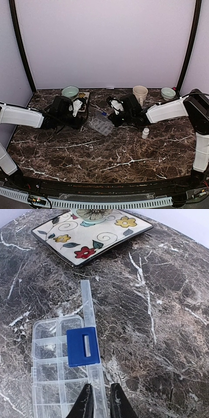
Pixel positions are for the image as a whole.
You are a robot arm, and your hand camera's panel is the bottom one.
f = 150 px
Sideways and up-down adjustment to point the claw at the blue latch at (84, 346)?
Adjust 1.1 cm to the left and 2.8 cm up.
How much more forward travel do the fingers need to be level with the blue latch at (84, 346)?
The blue latch at (84, 346): 1.3 cm.
